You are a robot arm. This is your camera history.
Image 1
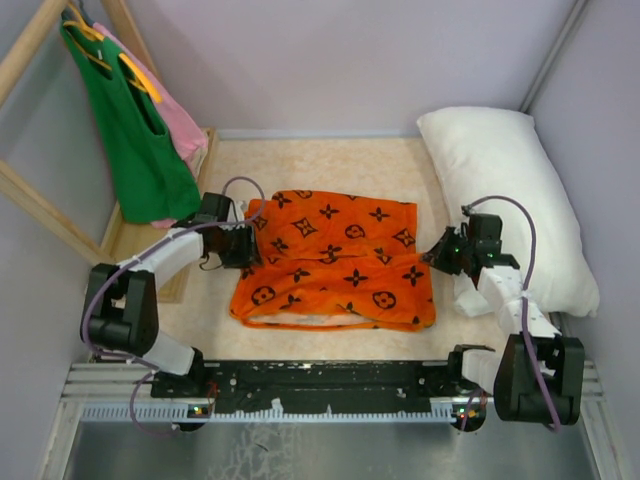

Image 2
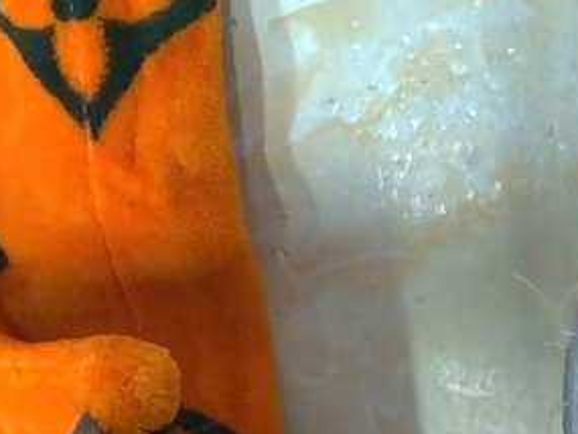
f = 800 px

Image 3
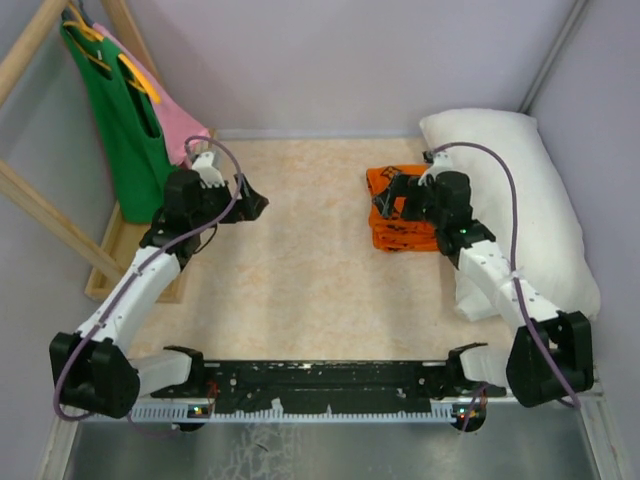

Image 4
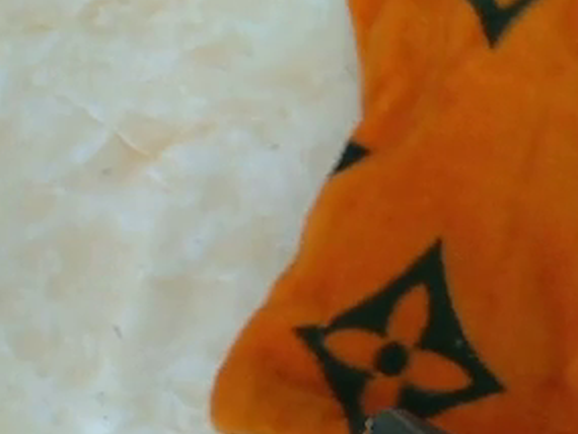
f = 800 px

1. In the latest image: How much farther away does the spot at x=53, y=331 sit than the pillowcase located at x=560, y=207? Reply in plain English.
The depth of the spot at x=53, y=331 exceeds that of the pillowcase located at x=560, y=207 by 11.8 cm.
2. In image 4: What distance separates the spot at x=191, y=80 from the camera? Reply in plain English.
The depth of the spot at x=191, y=80 is 39.3 cm.
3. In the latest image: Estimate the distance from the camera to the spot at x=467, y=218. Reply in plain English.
The camera is separated from the spot at x=467, y=218 by 25.6 cm.
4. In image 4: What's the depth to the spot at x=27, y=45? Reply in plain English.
The scene depth at the spot at x=27, y=45 is 43.5 cm.
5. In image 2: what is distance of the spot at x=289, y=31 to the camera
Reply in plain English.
The spot at x=289, y=31 is at a depth of 19.5 cm.
